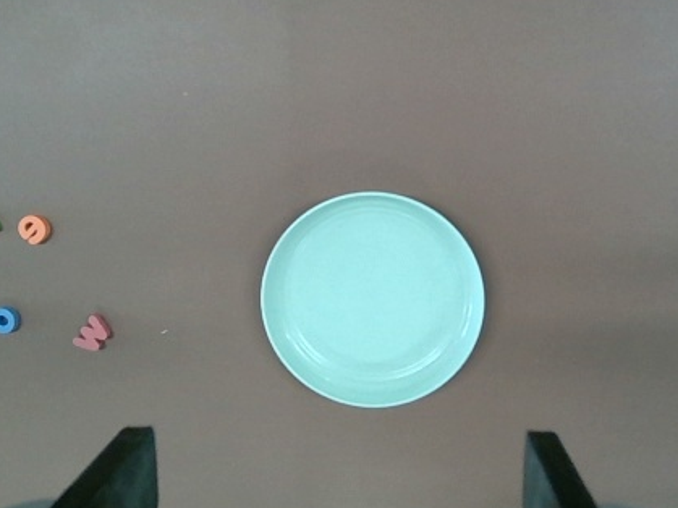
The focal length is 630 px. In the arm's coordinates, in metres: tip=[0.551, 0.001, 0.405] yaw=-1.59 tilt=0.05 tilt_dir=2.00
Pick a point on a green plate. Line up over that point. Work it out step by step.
Green plate: at (374, 296)
Spot straight below the gripper: (391, 223)
Error right in the picture ≈ -0.016 m
Error up in the picture ≈ -0.068 m
Picture right, in the arm's axes = (cos(yaw), sin(yaw)) = (cos(-1.59), sin(-1.59)) = (-0.019, -1.000)
Picture up, in the arm's axes = (-sin(yaw), cos(yaw)) = (1.000, -0.019)
Move = error right · picture right + error up · picture up = -0.016 · (-0.019, -1.000) + (-0.068) · (1.000, -0.019) = (-0.068, 0.017) m
New position = tip + move = (0.551, 0.001) + (-0.068, 0.017) = (0.483, 0.018) m
Length of the move = √((-0.068)² + 0.017²) = 0.070 m
Lined up before moving (within 0.02 m)? 0.070 ≥ 0.02, so no
